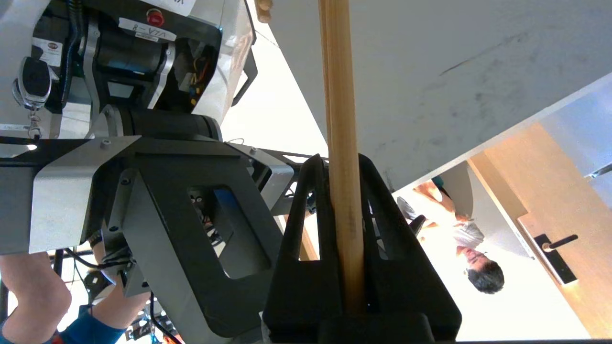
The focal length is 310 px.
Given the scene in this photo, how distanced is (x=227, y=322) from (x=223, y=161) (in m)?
0.247

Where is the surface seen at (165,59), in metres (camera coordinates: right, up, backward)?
(-0.321, 0.272, -0.717)

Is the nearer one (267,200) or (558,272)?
(267,200)

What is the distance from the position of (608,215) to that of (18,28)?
2.196m

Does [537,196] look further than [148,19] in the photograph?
Yes

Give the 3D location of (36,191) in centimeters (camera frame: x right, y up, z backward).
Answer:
(-28.1, -1.5, -32.5)

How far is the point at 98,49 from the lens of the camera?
63.3 cm

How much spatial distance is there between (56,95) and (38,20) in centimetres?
20.2

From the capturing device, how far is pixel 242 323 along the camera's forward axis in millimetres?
305

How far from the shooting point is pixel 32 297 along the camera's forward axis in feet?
3.186

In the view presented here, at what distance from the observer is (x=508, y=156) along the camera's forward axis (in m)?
1.715

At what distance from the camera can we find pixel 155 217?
1.180ft

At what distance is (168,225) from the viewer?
0.347m

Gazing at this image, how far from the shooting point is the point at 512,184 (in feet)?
5.514

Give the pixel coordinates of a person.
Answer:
[459, 238]

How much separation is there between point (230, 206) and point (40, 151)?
221 millimetres

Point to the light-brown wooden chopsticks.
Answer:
(339, 96)

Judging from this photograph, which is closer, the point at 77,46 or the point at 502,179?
the point at 77,46

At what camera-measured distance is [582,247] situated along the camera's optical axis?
1497mm
